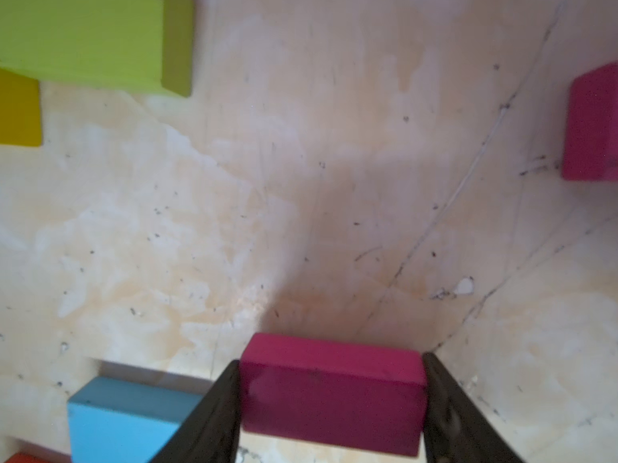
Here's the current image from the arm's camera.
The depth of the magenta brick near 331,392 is 3 inches.
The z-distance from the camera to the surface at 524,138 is 3 inches.
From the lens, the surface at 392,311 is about 4 inches away.
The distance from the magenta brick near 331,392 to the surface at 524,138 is 4 inches.
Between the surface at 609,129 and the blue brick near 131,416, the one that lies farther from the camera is the blue brick near 131,416.
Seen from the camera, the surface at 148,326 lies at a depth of 5 inches.
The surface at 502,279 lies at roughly 4 inches from the camera.
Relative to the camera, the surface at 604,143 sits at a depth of 3 inches.
